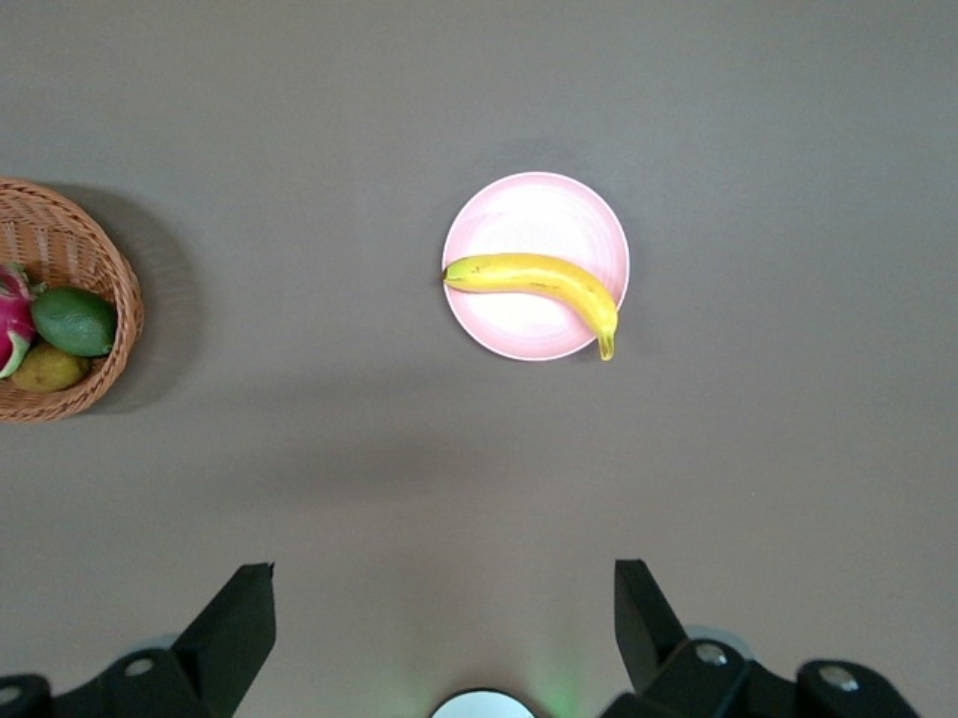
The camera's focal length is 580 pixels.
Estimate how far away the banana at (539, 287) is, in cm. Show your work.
True size ≈ 16.6 cm
Edge pixels: (471, 255), (615, 324)
Size in pixels = sqrt((615 - 471)^2 + (324 - 255)^2) = 160 px
Distance = focal length * true size / size in pixels = 580 * 16.6 / 160 = 60.2 cm
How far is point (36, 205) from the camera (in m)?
0.572
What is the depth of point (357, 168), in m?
0.621
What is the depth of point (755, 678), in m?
0.101
